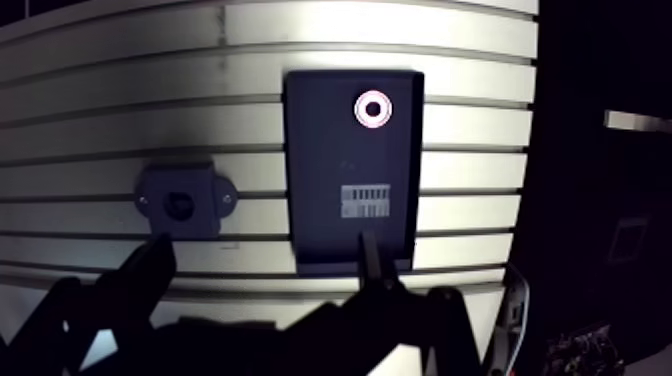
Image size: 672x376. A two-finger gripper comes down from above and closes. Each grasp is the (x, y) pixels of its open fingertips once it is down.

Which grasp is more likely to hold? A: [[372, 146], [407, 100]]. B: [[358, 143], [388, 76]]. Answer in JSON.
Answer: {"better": "B", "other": "slips"}

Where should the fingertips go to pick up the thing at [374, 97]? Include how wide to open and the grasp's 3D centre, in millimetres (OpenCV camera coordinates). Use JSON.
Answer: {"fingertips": [[353, 132], [389, 85]], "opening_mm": 57, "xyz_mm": [38, -86, 361]}

